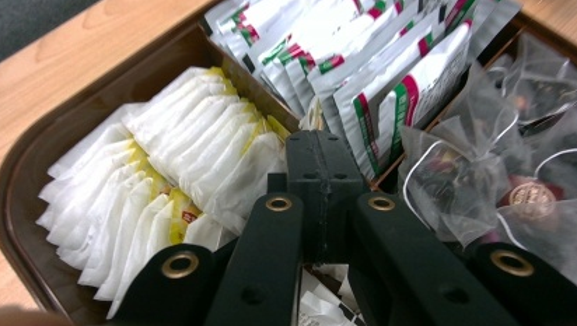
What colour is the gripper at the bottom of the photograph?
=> The gripper is black.
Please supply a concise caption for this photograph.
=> A robotic gripper is positioned over a compartmented tray of assorted packets and sachets.
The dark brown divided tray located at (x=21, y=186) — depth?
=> 13 cm
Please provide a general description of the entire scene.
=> A brown tray with separate compartments rests on a light wooden surface and holds rows of white packets, silvery sachets with coloured markings, and translucent pyramid-shaped bags. A black gripper with brass-coloured ringed holes extends into the view from the bottom, covering part of the tray.
